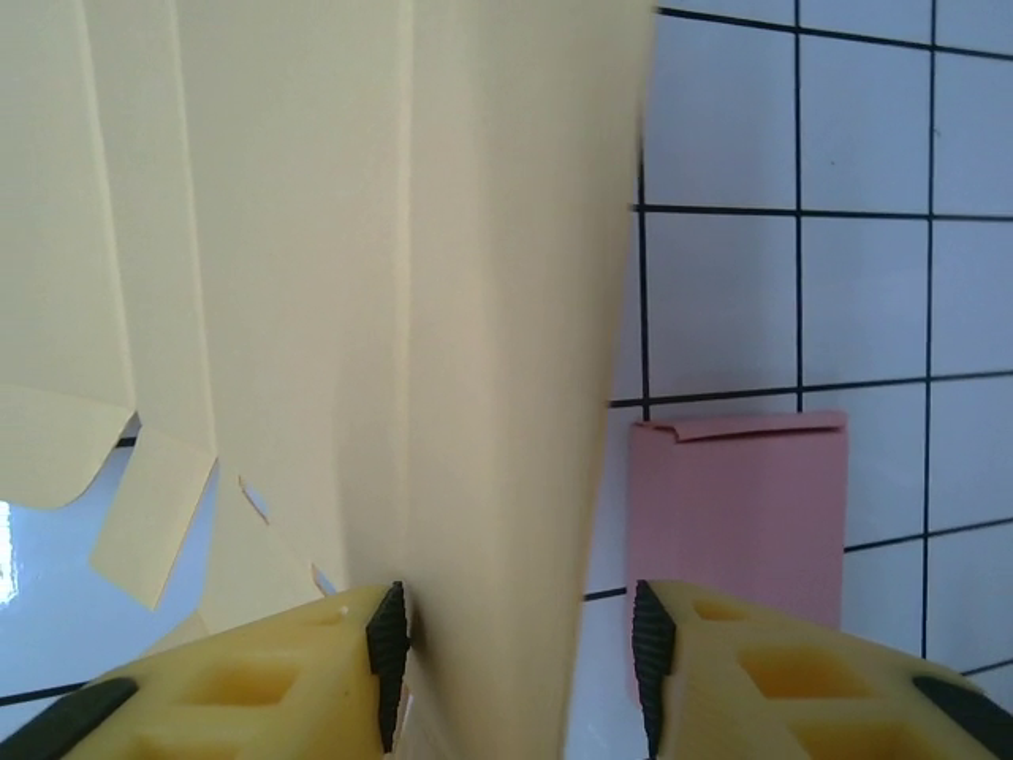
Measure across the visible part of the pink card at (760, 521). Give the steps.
Physical span ≈ 11.2 cm
Opposite edges: (628, 526), (846, 518)
Span in pixels = √((846 - 628)² + (526 - 518)²) = 218 px
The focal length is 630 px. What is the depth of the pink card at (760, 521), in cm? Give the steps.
Distance from the camera = focal length · physical span / span in pixels = 630 · 11.2 / 218 = 32.4 cm
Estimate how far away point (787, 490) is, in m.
0.307
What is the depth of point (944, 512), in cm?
39.9
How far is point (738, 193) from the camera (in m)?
0.337
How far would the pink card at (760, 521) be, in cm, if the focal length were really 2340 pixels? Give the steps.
Distance from the camera = focal length · physical span / span in pixels = 2340 · 11.2 / 218 = 120.2 cm
